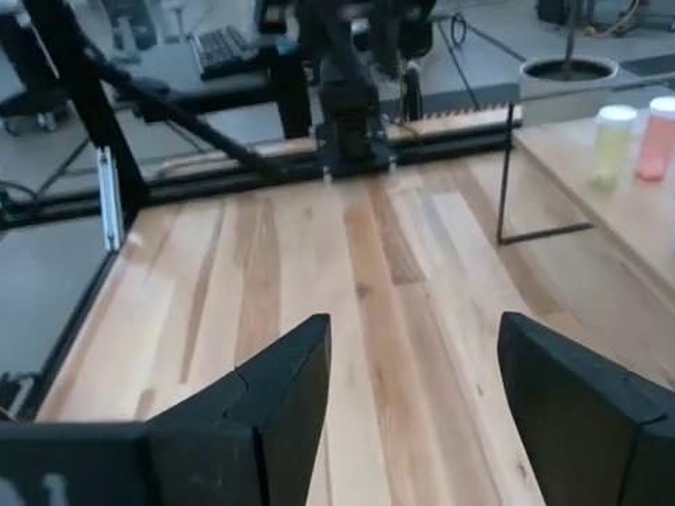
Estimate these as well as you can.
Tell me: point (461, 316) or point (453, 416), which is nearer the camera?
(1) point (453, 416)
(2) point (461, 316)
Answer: (1) point (453, 416)
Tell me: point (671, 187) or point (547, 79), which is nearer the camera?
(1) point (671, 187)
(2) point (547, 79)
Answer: (1) point (671, 187)
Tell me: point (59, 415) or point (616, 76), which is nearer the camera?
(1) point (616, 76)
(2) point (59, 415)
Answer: (2) point (59, 415)
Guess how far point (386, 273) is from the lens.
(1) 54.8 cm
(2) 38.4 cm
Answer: (1) 54.8 cm
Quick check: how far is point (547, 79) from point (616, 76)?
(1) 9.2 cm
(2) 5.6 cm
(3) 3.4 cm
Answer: (1) 9.2 cm
